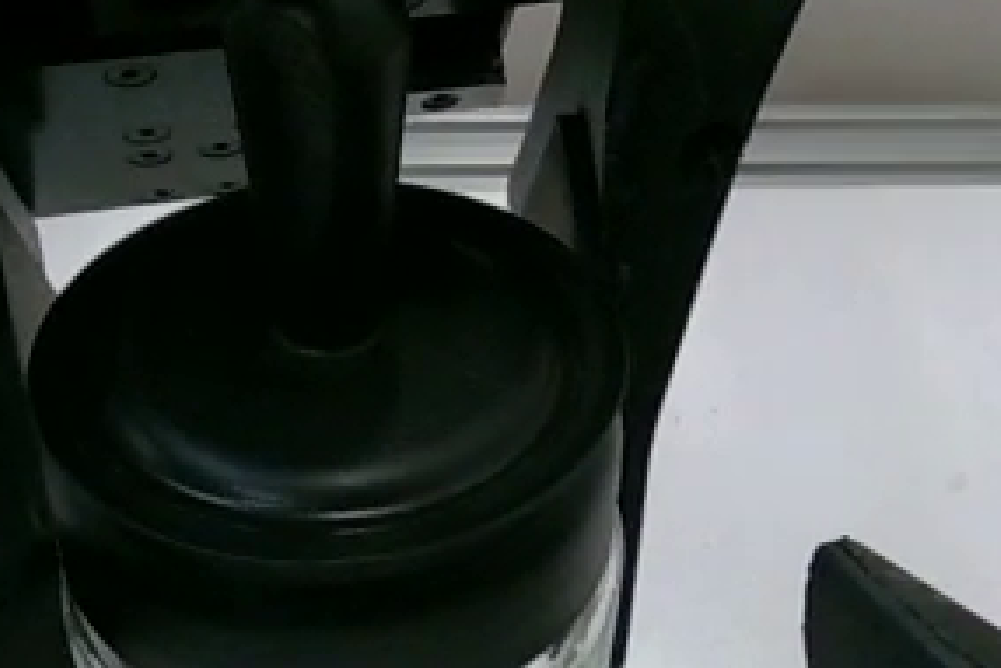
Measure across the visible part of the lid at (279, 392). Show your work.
Physical span ≈ 5.7 cm
Opposite edges: (64, 543), (524, 223)
Span in the image = √((524 - 64)² + (543 - 223)²) = 560 px
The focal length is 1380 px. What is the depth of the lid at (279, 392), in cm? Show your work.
Depth = focal length × physical span / span in the image = 1380 × 5.7 / 560 = 14.0 cm
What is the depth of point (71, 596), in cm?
14.4
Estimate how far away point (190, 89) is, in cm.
17.4
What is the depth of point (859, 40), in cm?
65.1
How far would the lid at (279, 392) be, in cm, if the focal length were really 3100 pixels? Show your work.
Depth = focal length × physical span / span in the image = 3100 × 5.7 / 560 = 31.6 cm
